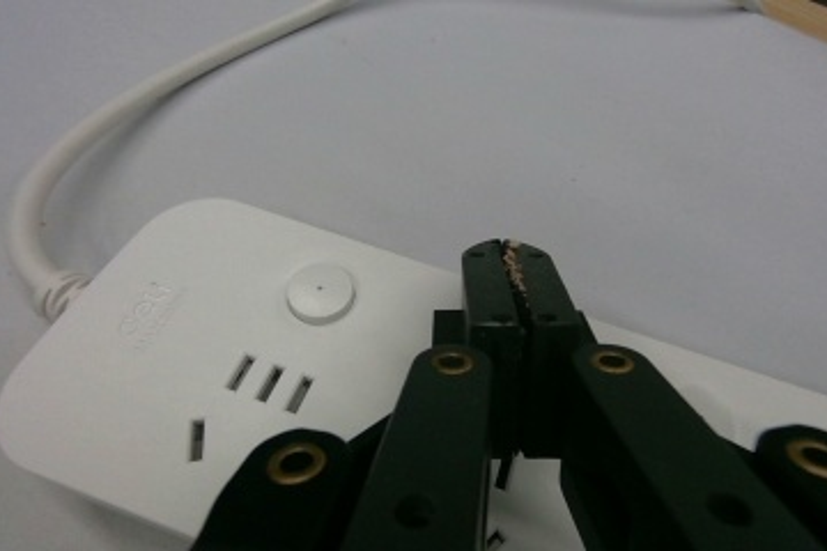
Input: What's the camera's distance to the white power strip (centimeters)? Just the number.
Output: 9.7
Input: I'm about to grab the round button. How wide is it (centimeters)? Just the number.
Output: 1.5
